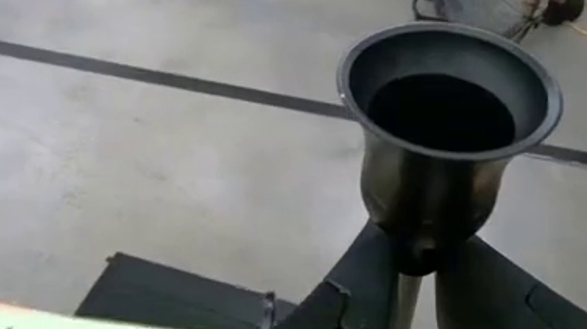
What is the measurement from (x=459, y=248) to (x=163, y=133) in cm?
170.3

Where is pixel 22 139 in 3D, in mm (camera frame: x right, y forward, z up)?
(-809, 1672, 77)

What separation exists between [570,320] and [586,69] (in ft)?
8.172

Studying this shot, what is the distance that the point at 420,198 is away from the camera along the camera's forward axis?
79 mm

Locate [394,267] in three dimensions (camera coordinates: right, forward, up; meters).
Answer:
(0.016, 0.081, -0.017)

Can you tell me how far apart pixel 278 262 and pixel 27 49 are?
1269mm

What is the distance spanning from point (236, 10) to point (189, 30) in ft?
0.811

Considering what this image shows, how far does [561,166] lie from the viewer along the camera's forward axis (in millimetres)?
1726

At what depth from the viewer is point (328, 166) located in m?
1.668

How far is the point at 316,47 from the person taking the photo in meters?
2.104

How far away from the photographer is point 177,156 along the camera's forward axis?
65.37 inches

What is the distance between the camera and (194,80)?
75.42 inches

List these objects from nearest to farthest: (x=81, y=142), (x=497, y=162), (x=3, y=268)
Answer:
(x=497, y=162) < (x=3, y=268) < (x=81, y=142)

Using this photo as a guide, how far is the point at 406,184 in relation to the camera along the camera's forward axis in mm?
78

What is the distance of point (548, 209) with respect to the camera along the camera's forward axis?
1584 mm

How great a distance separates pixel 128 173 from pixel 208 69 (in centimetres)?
55.4

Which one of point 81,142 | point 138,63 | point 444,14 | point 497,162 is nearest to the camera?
point 497,162

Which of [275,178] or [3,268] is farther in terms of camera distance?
[275,178]

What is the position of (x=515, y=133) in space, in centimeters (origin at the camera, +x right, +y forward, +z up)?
(3.7, 8.1, 0.5)

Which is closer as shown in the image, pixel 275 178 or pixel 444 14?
pixel 275 178

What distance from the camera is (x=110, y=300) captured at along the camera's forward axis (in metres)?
0.776

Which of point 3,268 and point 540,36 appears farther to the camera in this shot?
point 540,36

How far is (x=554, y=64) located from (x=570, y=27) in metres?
0.402
